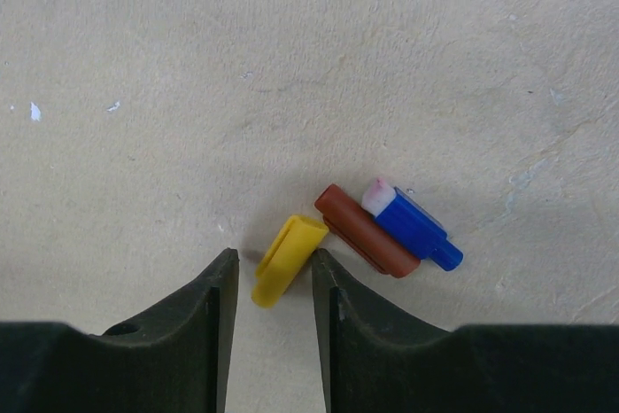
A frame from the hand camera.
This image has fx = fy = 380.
**Question:** Would the gripper miss the yellow cap at (301,234) by more than 3.7 cm if it went straight ahead?
**Answer:** No

**Question:** Is the red-brown cap at (348,220) within reach for the gripper fingertips if they can only go 7.3 cm in a straight line?
**Answer:** Yes

